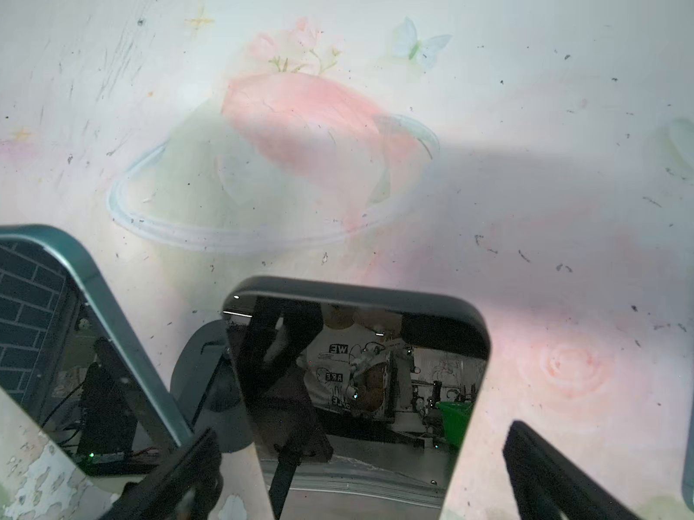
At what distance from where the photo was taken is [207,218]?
24.4cm

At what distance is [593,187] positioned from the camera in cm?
19.3

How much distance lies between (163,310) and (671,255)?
356 mm

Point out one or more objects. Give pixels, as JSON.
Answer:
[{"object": "glossy black slab phone", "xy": [355, 360]}]

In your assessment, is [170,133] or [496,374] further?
[170,133]

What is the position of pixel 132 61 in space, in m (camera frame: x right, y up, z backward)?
(-0.197, 0.171, -0.286)

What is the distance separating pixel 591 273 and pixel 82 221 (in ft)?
1.31

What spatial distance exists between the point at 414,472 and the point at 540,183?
0.20 metres

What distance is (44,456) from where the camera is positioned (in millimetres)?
235

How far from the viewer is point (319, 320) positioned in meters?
0.08

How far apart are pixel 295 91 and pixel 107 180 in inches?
7.12

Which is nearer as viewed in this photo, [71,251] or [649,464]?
[71,251]

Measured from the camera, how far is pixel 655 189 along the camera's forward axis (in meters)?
0.19

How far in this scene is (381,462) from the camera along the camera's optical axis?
187 millimetres

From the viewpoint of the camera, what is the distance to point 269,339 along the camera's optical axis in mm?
85

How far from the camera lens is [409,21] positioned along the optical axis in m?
0.24

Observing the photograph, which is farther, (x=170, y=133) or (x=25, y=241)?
(x=170, y=133)

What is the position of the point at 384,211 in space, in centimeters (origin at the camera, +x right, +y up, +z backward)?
(2.9, 3.3, -21.7)
